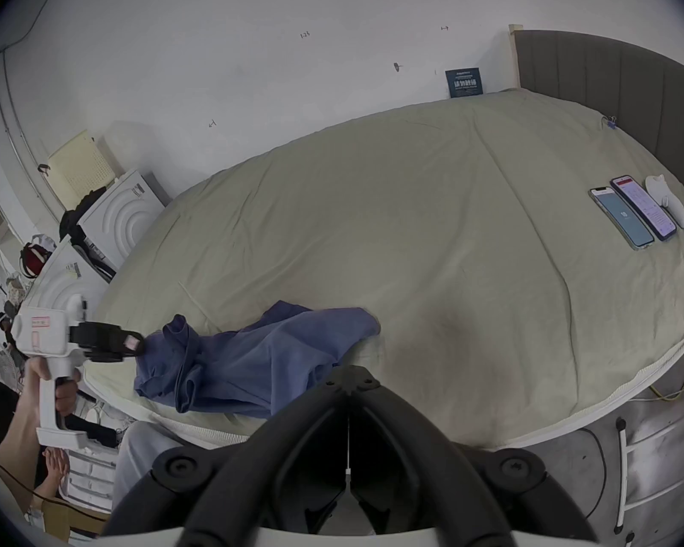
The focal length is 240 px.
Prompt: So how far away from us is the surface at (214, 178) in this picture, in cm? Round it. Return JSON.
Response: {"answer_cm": 105}

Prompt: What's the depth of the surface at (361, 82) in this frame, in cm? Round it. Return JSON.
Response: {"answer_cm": 88}

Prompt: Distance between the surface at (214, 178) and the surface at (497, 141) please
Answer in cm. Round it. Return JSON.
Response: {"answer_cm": 119}

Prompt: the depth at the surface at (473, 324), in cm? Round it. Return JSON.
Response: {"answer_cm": 23}

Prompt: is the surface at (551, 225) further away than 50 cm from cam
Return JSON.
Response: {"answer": false}

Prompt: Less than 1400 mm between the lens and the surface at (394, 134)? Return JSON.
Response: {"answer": true}

